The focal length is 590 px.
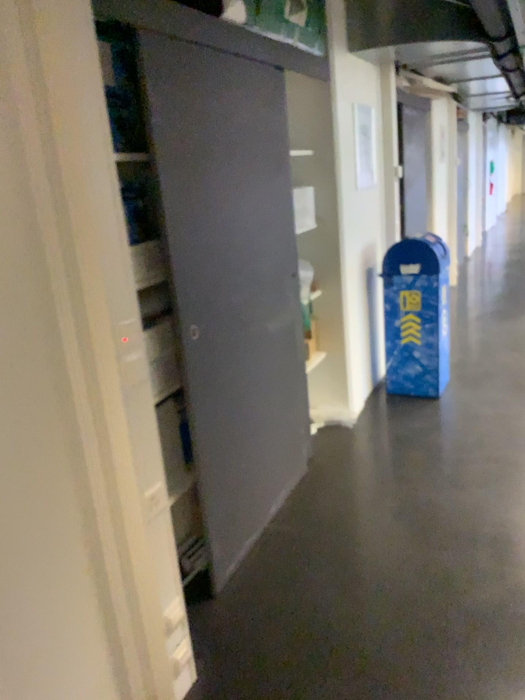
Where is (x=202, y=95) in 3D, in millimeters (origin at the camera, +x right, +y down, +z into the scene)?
(-211, -881, 2111)

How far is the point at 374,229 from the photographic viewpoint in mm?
4074

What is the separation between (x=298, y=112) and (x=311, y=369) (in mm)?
1446

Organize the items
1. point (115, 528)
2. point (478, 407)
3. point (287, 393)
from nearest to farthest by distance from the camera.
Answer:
point (115, 528), point (287, 393), point (478, 407)

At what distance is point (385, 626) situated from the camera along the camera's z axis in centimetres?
206

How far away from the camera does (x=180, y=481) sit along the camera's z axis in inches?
94.2

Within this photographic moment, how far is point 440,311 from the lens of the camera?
3836 mm

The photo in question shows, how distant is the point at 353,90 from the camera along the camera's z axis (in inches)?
145

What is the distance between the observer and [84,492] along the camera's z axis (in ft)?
5.11

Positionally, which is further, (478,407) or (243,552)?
(478,407)

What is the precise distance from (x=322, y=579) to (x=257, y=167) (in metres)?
1.73

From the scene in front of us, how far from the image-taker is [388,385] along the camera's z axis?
162 inches

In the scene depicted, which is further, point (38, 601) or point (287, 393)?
point (287, 393)

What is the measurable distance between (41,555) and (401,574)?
145 centimetres

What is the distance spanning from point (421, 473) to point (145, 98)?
220cm

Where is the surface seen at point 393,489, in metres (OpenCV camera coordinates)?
(0.65, 0.73, 2.92)

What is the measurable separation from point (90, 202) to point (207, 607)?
1579mm

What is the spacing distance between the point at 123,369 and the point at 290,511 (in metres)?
1.55

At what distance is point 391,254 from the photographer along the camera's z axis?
12.8 feet

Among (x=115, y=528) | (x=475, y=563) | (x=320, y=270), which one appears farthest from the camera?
(x=320, y=270)

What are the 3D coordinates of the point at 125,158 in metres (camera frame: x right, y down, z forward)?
(-0.44, -0.59, 1.90)

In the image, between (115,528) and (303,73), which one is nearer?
(115,528)

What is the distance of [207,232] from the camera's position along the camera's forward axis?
7.19ft
